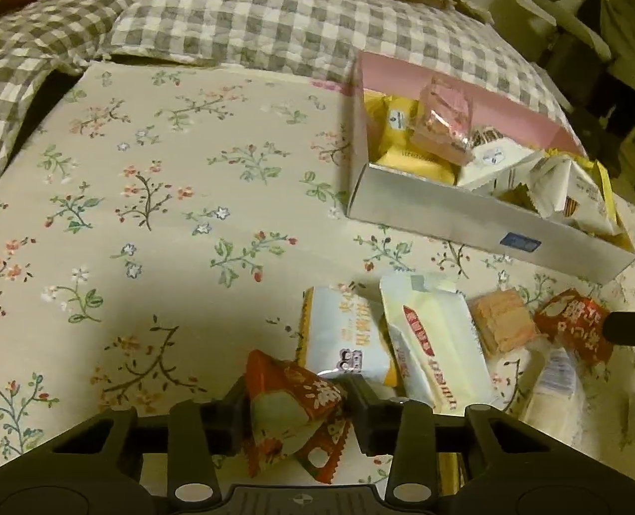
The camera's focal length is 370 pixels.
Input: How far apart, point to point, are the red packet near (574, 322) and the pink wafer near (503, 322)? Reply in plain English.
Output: The direct distance between the red packet near (574, 322) and the pink wafer near (503, 322) works out to 53 millimetres.
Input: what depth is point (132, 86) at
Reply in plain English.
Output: The distance between the lens and point (132, 86) is 281 millimetres.
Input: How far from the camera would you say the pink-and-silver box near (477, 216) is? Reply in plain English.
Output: The pink-and-silver box near (477, 216) lies at roughly 223 millimetres from the camera.
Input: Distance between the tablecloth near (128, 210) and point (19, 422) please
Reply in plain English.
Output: Point (19, 422) lies at a distance from the tablecloth near (128, 210) of about 136 millimetres.
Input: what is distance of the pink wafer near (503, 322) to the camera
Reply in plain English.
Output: Seen from the camera, the pink wafer near (503, 322) lies at a depth of 194 millimetres.
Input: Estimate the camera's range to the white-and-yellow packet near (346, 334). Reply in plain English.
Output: The white-and-yellow packet near (346, 334) has a depth from the camera of 173 millimetres.
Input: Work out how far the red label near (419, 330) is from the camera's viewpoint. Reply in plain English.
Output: The red label near (419, 330) appears at a camera distance of 173 millimetres.
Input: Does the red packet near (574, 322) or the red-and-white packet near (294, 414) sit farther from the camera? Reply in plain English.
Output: Of the red packet near (574, 322) and the red-and-white packet near (294, 414), the more remote from the camera is the red packet.
